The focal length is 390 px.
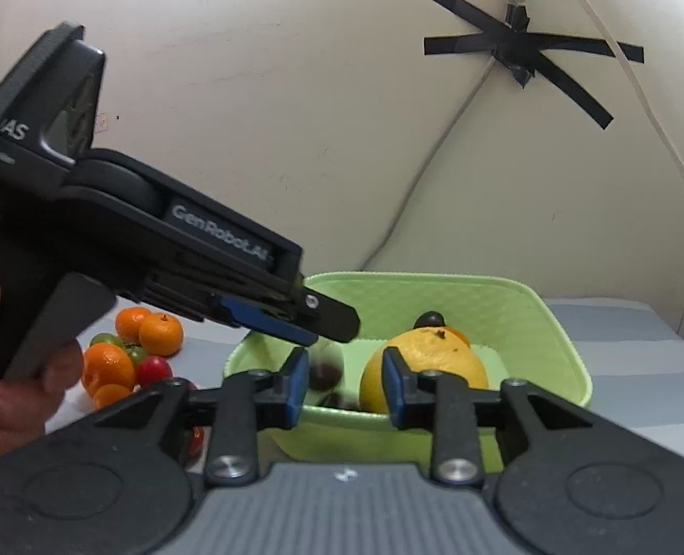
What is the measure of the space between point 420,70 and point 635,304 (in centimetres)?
32.6

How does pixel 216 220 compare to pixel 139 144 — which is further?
pixel 139 144

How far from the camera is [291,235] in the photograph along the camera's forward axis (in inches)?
15.73

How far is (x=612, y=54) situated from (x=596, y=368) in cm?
29.2

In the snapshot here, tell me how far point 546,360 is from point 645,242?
0.255 metres

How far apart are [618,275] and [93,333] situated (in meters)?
0.530

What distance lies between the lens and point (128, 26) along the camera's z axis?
1.148 ft

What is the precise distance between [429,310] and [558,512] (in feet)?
0.805

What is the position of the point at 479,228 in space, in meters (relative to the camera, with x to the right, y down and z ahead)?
(0.132, -0.047, 0.353)

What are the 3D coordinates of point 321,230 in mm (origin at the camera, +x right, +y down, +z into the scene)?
(-21, -48, 391)

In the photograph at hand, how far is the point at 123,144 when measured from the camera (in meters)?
0.408

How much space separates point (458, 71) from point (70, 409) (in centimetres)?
41.4

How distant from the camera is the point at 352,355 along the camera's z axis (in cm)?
27.4

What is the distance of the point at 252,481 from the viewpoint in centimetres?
5.6

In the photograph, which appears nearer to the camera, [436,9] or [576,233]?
[436,9]

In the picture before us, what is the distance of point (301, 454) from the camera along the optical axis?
0.158m

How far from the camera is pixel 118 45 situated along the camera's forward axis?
14.21 inches

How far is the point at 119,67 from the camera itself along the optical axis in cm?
37.2

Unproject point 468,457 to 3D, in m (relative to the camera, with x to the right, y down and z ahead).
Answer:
(0.022, 0.032, 0.060)

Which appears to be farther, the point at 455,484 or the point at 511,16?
the point at 511,16

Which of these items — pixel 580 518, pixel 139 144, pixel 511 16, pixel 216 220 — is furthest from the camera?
pixel 139 144

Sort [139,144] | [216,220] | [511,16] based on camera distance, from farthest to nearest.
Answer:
[139,144] → [511,16] → [216,220]

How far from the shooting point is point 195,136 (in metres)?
0.384
